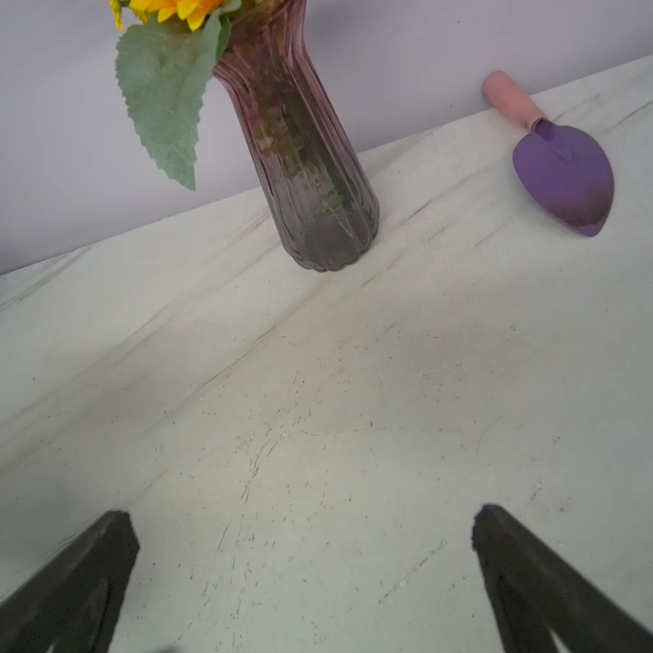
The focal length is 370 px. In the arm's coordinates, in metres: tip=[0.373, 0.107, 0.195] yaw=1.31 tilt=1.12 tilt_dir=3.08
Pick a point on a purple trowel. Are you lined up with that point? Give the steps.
Purple trowel: at (563, 181)
Spot straight below the gripper: (409, 572)
Gap right in the picture ≈ 0.169 m
Gap up in the picture ≈ 0.246 m
Picture right, in the arm's axes = (cos(yaw), sin(yaw)) = (cos(1.31), sin(1.31)) = (0.258, 0.966)
Picture up, in the arm's axes = (-sin(yaw), cos(yaw)) = (-0.966, 0.258)
Move = gap right × picture right + gap up × picture up = 0.169 × (0.258, 0.966) + 0.246 × (-0.966, 0.258) = (-0.194, 0.227) m
Target = tip + move = (0.373, 0.107) + (-0.194, 0.227) = (0.179, 0.334) m
Length of the move = √((-0.194)² + 0.227²) = 0.299 m
Lined up (within 0.02 m)? 0.299 ≥ 0.02, so no
